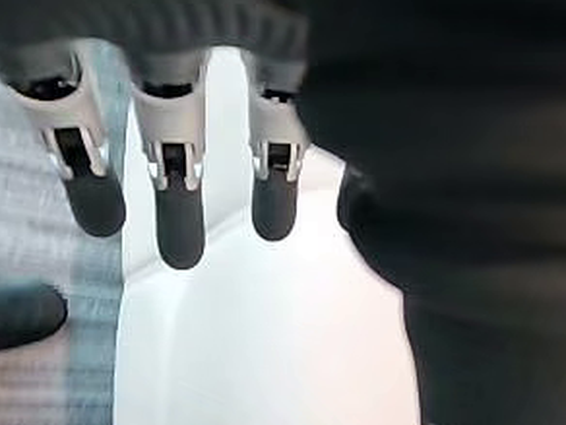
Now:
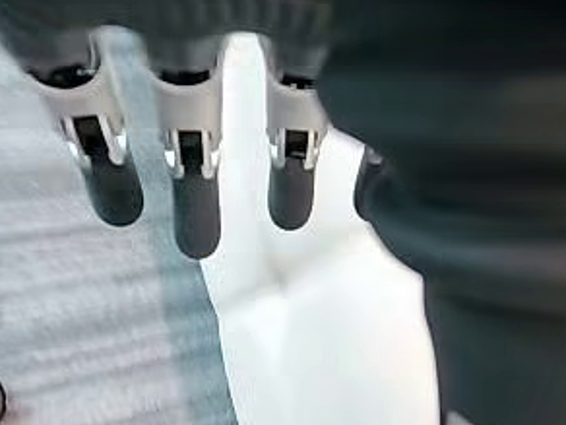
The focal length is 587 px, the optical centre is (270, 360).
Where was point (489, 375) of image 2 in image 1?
on the gripper
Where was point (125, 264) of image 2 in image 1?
[43, 213]
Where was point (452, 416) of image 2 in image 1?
on the gripper
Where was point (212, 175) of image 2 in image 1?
moved
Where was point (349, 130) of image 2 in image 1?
on the gripper
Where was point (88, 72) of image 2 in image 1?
on the gripper
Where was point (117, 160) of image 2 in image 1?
on the gripper
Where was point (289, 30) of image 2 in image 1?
on the gripper
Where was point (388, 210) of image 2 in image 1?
on the gripper
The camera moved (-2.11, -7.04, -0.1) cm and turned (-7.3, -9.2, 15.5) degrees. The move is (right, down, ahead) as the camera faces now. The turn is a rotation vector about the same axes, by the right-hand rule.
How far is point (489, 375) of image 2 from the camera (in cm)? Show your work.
Same point in image 1: it moves with the camera, so can't triangulate
Depth ≈ 6.8 cm
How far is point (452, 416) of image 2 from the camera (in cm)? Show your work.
Same point in image 1: it moves with the camera, so can't triangulate
Depth ≈ 7.7 cm
